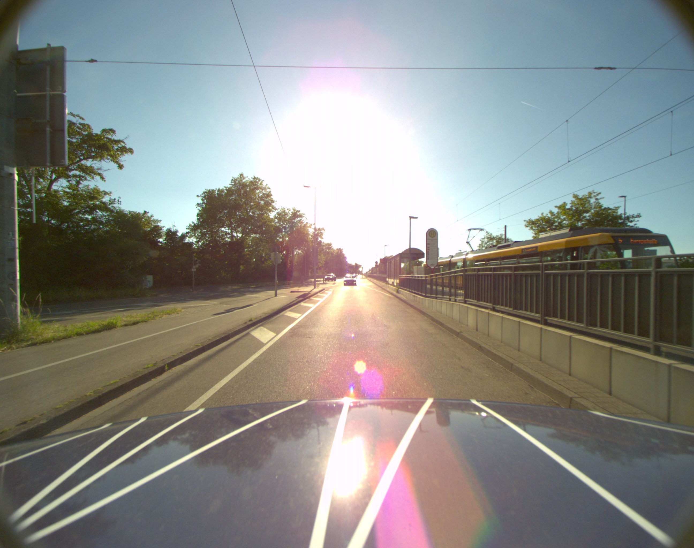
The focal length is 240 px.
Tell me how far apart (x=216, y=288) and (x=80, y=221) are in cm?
1321

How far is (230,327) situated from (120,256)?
17.4 metres

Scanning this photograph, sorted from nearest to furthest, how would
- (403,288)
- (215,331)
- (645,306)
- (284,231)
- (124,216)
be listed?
1. (645,306)
2. (215,331)
3. (403,288)
4. (124,216)
5. (284,231)

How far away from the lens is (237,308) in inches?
467

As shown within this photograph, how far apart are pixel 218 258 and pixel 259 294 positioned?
56.1 ft

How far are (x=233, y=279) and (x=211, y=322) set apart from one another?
32.7 meters

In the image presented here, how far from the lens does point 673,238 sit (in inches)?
334

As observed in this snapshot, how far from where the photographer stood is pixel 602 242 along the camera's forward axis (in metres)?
9.21

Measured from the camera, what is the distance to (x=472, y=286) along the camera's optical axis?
611cm

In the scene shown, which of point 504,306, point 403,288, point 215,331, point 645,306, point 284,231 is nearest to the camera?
point 645,306

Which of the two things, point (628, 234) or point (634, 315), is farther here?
point (628, 234)

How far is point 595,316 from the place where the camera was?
9.58ft

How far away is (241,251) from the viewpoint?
3546cm

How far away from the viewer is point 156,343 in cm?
575

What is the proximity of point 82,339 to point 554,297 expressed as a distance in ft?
32.8

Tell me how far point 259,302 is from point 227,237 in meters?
28.2

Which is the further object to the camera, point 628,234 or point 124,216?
point 124,216

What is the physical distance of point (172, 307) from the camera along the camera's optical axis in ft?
42.3

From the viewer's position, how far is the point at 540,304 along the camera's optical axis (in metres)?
3.76

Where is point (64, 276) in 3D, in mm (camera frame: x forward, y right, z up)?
(16171, -18846, 15)

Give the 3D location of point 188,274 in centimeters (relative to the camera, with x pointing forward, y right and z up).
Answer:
(2903, -1908, 26)

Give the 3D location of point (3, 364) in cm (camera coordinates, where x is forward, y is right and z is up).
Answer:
(442, -625, -159)

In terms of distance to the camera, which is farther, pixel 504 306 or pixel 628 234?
pixel 628 234
